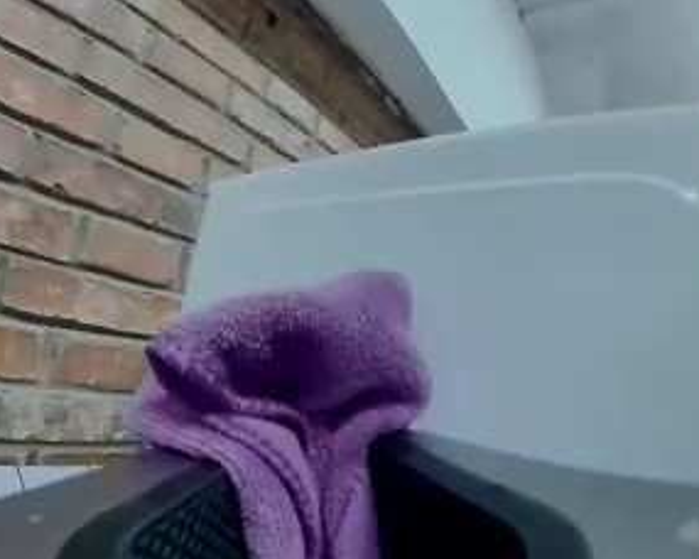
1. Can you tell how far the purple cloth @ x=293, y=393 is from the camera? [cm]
9.9 cm
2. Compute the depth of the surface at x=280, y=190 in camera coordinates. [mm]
177 mm
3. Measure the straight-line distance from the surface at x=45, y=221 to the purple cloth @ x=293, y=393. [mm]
326 mm
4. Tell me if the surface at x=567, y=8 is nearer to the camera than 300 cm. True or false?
True
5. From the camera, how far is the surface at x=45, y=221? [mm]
273 mm
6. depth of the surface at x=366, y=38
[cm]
57.4 cm
